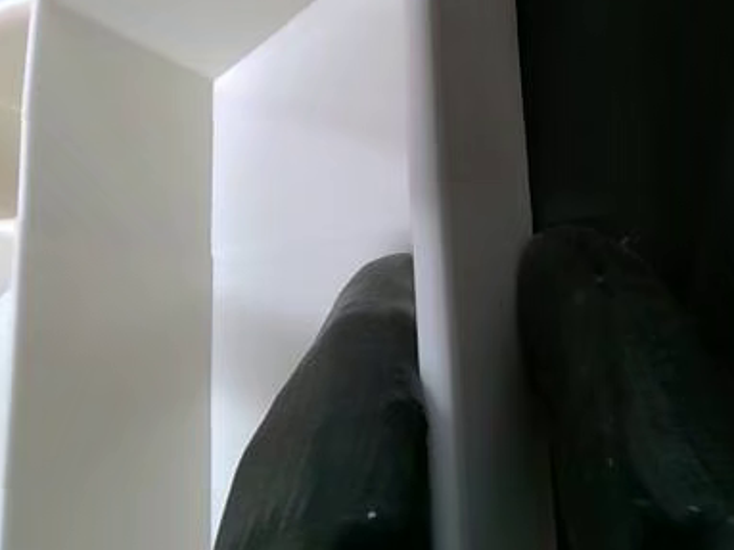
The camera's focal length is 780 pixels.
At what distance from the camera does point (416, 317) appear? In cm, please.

About 6.9 cm

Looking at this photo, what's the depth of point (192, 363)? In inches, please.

About 5.1 in

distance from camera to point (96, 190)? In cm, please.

About 11.9 cm

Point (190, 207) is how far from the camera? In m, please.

About 0.136 m

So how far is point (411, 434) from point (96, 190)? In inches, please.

About 3.0 in

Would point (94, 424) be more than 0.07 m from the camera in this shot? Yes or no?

Yes

